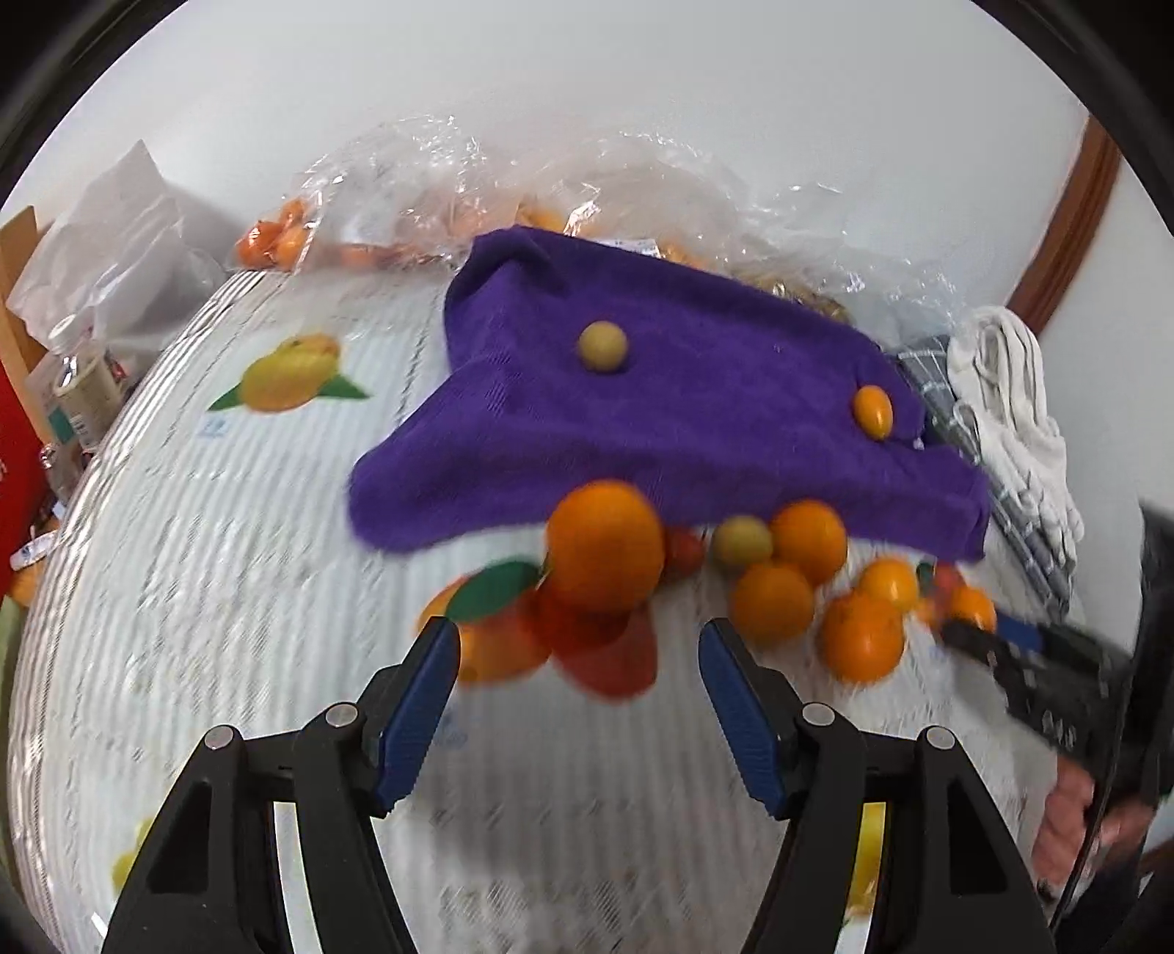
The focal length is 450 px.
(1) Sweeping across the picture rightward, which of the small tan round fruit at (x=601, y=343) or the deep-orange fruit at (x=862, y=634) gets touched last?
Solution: the deep-orange fruit
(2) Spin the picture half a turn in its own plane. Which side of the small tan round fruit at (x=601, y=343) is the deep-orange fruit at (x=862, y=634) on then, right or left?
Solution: left
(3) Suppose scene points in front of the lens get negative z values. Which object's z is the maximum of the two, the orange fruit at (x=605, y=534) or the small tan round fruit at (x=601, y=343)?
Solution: the orange fruit
